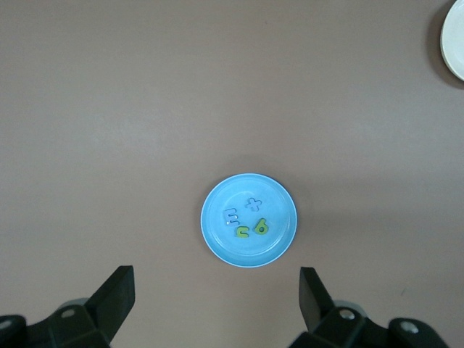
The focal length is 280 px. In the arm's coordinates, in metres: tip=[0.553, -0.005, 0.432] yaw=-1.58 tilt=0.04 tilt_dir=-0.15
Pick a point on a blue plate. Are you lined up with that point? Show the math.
Blue plate: pixel (249, 212)
Where the gripper would land: (228, 197)
Error right in the picture ≈ 0.042 m
Error up in the picture ≈ -0.033 m
Picture right, in the arm's axes = (cos(yaw), sin(yaw)) = (cos(-1.58), sin(-1.58)) = (-0.009, -1.000)
Picture up, in the arm's axes = (-sin(yaw), cos(yaw)) = (1.000, -0.009)
Move = error right × picture right + error up × picture up = 0.042 × (-0.009, -1.000) + (-0.033) × (1.000, -0.009) = (-0.033, -0.042) m
New position = tip + move = (0.553, -0.005) + (-0.033, -0.042) = (0.520, -0.047) m
Distance to move = √((-0.033)² + (-0.042)²) = 0.053 m
Lined up (within 0.02 m)? 0.053 ≥ 0.02, so no
